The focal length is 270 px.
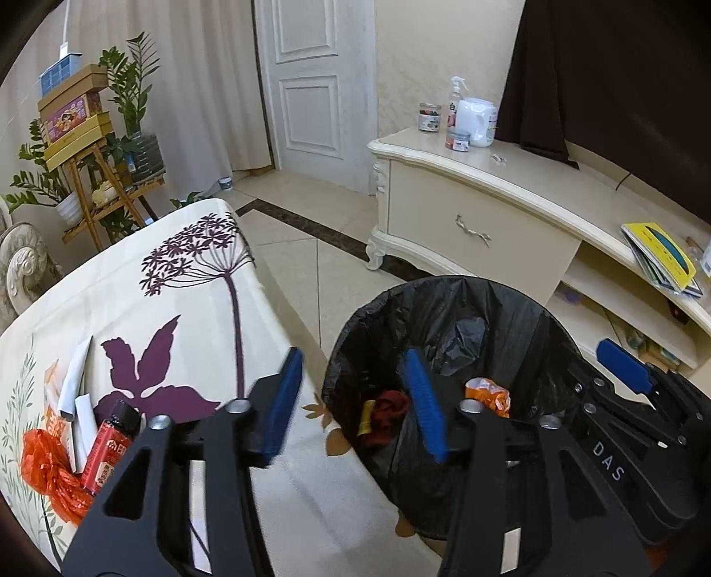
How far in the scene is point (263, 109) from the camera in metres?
1.581

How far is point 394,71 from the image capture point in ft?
3.282

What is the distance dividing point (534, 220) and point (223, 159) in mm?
1885

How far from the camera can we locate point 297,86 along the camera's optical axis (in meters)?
1.332

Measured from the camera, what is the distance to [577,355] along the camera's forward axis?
21.3cm

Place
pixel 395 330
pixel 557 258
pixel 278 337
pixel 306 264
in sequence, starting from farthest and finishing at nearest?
pixel 306 264 → pixel 557 258 → pixel 395 330 → pixel 278 337

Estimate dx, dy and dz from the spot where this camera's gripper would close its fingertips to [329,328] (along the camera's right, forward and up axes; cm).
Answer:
(-9.0, 79.9, -10.7)

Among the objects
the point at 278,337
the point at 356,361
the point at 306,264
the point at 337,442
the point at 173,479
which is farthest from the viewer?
the point at 306,264

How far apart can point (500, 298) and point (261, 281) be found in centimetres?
25.0

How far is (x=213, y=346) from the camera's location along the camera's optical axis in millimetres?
157

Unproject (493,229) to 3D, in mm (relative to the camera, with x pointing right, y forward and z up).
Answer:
(369, 665, 156)

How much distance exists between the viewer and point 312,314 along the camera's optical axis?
0.974 m

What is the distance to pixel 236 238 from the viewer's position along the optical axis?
241 millimetres

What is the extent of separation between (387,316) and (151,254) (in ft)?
0.871

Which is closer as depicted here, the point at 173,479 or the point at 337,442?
the point at 173,479

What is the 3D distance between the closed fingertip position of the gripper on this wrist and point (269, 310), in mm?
81

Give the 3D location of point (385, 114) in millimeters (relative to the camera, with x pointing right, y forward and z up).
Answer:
(148, 1189, 876)

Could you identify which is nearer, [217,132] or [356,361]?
[356,361]

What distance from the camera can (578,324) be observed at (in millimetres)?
649

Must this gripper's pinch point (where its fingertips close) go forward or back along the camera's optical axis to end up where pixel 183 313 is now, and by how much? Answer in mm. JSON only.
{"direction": "forward", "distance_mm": 47}

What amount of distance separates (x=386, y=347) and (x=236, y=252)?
18.4 centimetres

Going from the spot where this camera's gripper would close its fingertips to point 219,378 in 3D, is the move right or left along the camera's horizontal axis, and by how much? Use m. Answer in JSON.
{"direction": "left", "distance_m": 0.080}

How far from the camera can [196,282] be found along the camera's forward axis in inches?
7.87

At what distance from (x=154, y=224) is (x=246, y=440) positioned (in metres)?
0.342

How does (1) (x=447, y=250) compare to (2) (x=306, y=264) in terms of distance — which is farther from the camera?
(2) (x=306, y=264)

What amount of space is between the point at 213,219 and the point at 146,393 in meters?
0.202

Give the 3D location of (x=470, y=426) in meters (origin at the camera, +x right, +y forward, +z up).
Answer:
(0.033, 0.066, -0.040)
